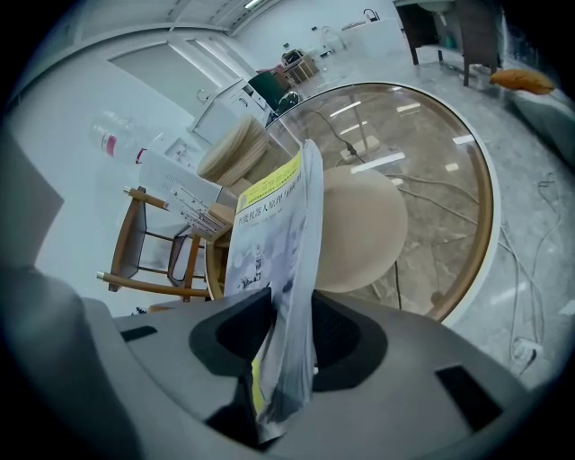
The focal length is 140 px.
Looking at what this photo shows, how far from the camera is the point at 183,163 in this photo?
66.1 cm

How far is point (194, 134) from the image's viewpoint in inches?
44.96

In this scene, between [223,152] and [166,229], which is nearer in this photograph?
[223,152]

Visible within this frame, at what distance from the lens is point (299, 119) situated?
382mm

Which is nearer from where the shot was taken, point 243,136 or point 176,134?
point 243,136

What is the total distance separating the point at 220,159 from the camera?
0.947 ft

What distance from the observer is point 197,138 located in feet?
3.84

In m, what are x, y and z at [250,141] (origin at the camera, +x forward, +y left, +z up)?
(0.289, 0.093, 0.202)

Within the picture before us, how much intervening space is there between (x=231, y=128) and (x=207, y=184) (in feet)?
1.97

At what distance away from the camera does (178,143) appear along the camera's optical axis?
658 mm

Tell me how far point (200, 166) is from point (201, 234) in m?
0.20

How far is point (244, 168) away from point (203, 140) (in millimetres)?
1476

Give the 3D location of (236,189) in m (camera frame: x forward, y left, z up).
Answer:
(0.375, 0.153, 0.107)

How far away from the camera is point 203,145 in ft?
4.03

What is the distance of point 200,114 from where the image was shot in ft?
3.20

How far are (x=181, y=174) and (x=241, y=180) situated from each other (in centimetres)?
62.8

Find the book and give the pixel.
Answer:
(270, 234)

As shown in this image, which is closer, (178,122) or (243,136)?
(243,136)
